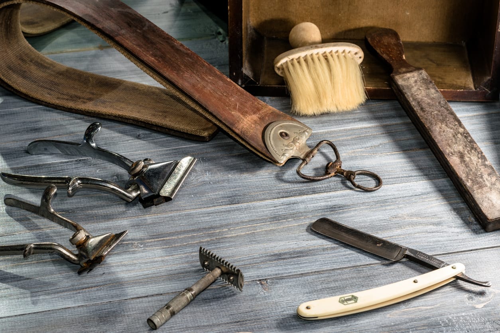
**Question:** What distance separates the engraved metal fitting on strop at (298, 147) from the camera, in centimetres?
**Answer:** Around 71.7cm

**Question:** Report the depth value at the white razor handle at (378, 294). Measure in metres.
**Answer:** Around 0.585m

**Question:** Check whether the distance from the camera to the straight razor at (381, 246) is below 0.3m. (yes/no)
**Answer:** No

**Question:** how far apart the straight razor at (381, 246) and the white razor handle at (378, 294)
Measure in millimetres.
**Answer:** Around 58mm

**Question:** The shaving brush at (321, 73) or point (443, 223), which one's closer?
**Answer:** Point (443, 223)

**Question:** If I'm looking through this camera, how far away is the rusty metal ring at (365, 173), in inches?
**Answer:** Around 27.7in

